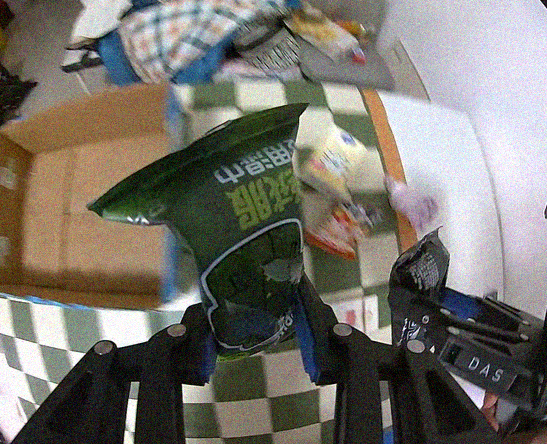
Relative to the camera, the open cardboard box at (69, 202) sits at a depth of 308 mm.
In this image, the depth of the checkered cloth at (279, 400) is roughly 326 mm.
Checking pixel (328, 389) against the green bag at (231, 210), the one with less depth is the green bag at (231, 210).
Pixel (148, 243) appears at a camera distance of 325 mm.
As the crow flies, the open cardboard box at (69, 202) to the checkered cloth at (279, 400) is 476 mm.
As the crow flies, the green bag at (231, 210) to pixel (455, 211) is 564 mm.
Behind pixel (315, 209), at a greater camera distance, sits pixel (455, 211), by 66 mm.
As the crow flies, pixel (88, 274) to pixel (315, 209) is 371 mm.
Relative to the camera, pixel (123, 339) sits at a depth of 299 mm.
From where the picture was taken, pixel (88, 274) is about 297 mm away.
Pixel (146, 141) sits 344 mm from the camera.
